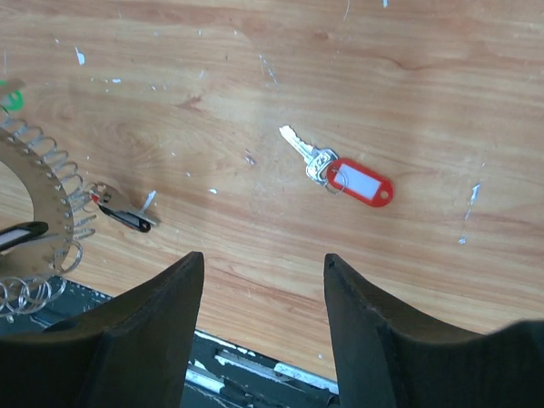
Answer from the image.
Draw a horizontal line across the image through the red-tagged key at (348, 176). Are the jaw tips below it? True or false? true
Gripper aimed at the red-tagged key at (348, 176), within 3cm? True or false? false
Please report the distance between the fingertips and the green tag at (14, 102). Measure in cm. 33.6cm
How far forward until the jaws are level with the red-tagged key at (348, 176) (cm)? 10.0cm
